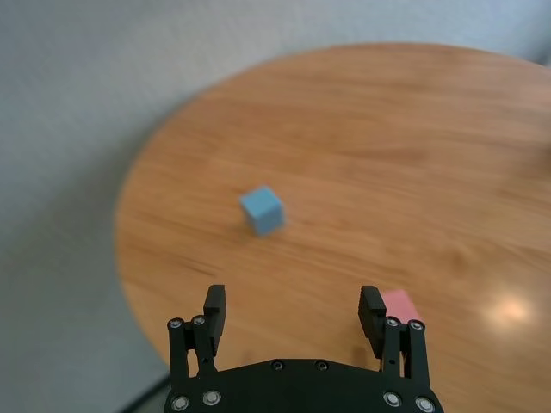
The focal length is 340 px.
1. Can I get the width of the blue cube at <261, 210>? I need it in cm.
4 centimetres.
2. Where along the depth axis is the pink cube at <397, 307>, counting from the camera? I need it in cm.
23 centimetres.
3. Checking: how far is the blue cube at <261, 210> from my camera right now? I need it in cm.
31 centimetres.
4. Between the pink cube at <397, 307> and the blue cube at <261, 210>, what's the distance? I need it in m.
0.14 metres.
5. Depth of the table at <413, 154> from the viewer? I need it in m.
0.38 metres.
